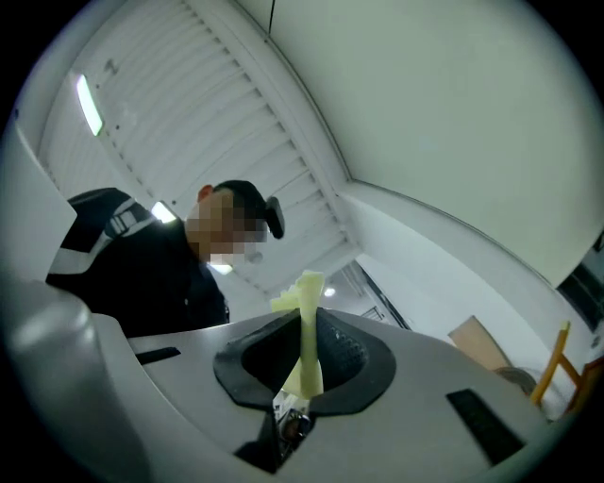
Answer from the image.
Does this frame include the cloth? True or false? True
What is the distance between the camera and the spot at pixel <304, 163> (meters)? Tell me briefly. 1.62 metres or so.
